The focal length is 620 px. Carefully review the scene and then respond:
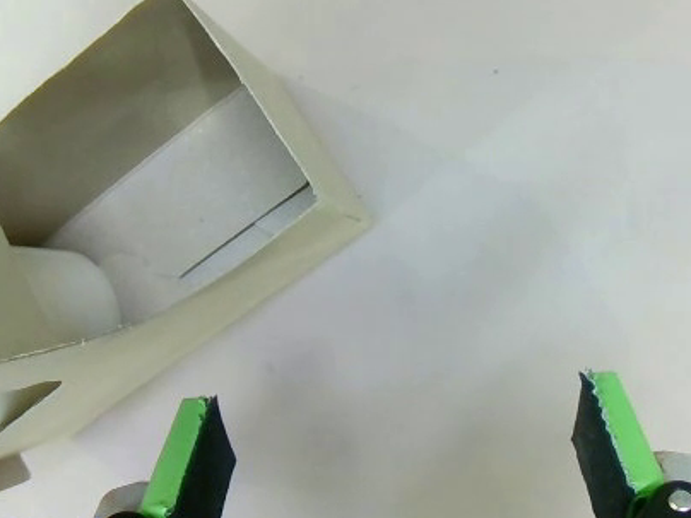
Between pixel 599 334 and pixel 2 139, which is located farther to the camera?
pixel 599 334

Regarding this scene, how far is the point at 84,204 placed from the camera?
270 mm

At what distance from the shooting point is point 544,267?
230mm

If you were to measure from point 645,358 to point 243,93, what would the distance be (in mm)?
199

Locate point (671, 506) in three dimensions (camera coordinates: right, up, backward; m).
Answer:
(0.050, -0.040, -0.083)

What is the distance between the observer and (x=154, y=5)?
176 mm

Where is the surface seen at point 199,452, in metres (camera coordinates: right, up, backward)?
(-0.030, -0.039, -0.121)

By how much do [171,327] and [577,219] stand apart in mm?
154

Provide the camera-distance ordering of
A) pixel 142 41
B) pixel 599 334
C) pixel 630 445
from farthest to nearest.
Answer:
pixel 599 334 > pixel 142 41 > pixel 630 445

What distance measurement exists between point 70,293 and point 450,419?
0.157m

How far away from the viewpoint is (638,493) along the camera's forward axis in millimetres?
93

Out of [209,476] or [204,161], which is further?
[204,161]

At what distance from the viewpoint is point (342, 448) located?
242mm

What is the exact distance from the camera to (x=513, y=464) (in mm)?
227

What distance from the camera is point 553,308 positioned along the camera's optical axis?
228mm

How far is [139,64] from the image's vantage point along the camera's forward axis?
203 millimetres

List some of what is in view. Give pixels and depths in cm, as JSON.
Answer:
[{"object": "brown carrier", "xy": [98, 245], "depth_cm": 27.2}]

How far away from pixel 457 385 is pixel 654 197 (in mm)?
107
